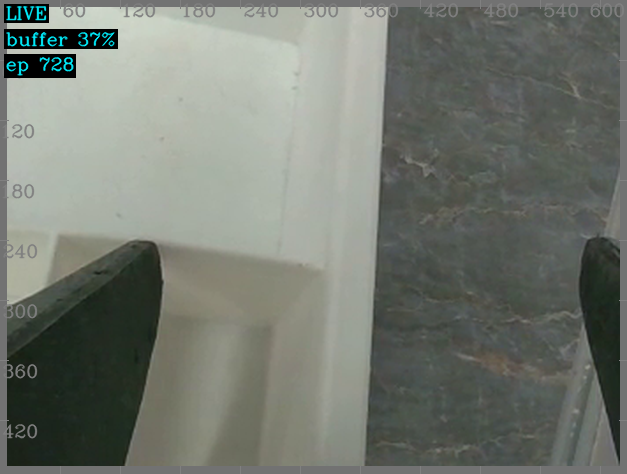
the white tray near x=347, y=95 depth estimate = 0.170 m.
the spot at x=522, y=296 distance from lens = 0.452 m.
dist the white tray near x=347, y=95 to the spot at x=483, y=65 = 0.356 m.
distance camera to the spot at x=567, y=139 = 0.496 m.
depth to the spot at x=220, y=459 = 0.195 m.
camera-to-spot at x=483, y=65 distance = 0.500 m.
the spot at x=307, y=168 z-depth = 0.199 m.
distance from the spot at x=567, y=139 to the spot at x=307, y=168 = 0.347 m.
